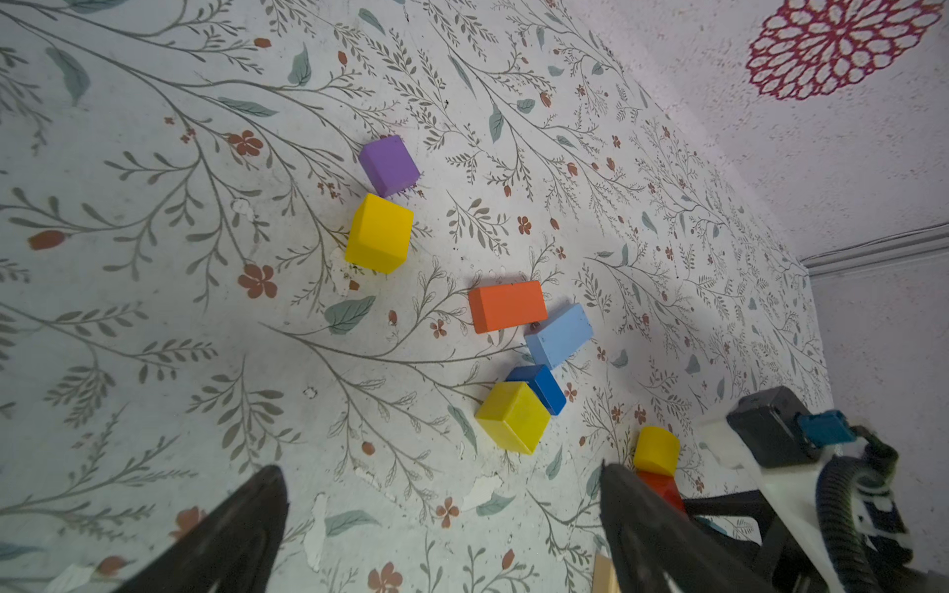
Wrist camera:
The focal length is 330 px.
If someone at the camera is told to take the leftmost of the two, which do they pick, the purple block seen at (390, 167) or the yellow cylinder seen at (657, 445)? The purple block.
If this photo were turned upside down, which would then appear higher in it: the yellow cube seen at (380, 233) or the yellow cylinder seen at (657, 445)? The yellow cylinder.
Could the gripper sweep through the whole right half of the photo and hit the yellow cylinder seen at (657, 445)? Yes.
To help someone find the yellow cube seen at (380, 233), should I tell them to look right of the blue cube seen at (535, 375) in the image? No.
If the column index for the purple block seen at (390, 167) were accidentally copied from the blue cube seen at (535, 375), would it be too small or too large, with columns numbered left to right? Too large.
